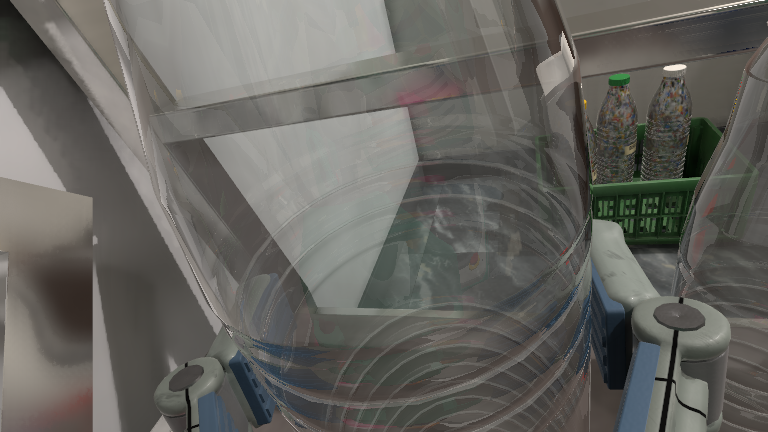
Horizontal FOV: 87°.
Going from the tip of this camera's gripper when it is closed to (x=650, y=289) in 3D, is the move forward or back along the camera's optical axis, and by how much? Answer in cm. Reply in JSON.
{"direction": "back", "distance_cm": 3.9}

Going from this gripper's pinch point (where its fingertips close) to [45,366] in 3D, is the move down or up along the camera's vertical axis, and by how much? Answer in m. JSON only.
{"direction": "down", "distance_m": 0.063}

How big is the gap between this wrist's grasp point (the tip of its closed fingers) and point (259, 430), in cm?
24.1

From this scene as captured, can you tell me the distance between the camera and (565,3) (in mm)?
1035

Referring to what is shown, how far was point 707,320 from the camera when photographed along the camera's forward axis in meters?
0.073

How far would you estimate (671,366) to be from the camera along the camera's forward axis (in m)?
0.067

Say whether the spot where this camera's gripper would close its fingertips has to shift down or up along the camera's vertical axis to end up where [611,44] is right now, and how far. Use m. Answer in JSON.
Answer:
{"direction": "up", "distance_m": 0.111}

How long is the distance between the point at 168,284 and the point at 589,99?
1.157 meters

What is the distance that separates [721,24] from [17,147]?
455mm

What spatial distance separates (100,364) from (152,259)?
0.338 ft

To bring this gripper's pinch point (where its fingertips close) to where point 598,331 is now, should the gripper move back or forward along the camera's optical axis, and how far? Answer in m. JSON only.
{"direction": "back", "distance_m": 0.035}

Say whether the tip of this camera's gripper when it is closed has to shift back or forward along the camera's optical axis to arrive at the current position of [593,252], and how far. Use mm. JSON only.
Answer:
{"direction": "back", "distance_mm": 23}

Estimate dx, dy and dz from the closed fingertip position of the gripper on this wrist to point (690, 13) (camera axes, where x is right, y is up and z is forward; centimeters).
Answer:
(13.5, 12.0, 6.9)

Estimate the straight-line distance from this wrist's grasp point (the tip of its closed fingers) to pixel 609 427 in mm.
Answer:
199

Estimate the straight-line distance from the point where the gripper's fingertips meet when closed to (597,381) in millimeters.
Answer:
210

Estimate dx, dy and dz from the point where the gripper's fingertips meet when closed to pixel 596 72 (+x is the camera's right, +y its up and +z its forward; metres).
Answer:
(0.103, 0.100, 0.092)

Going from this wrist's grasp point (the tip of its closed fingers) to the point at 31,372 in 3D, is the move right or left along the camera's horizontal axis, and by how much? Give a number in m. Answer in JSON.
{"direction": "left", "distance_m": 0.208}

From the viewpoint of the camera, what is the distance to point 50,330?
23.9 centimetres

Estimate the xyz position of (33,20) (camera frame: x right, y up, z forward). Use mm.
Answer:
(-256, 143, 296)

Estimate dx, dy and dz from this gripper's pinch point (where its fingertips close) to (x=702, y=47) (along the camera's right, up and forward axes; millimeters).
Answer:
(145, 106, 74)
